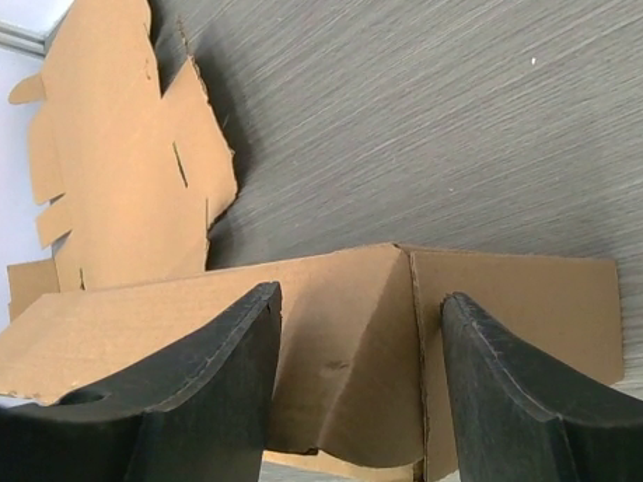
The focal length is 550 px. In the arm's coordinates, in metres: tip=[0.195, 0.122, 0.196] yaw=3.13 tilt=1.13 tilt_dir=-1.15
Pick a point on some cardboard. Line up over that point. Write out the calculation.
Cardboard: pixel (360, 400)
Where the gripper would land: (360, 303)
Error right in the image ≈ 0.013 m
Error up in the image ≈ -0.021 m
Image right, in the arm's axes = (cos(yaw), sin(yaw)) = (cos(3.13), sin(3.13)) = (-1.000, 0.012)
Image up, in the arm's axes = (-sin(yaw), cos(yaw)) = (-0.012, -1.000)
Move = error right · image right + error up · image up = 0.013 · (-1.000, 0.012) + (-0.021) · (-0.012, -1.000) = (-0.013, 0.021) m
Goal = tip + move = (0.195, 0.122) + (-0.013, 0.021) = (0.182, 0.143) m
Length of the move = √((-0.013)² + 0.021²) = 0.025 m
Lined up already (within 0.02 m)? 0.025 ≥ 0.02, so no
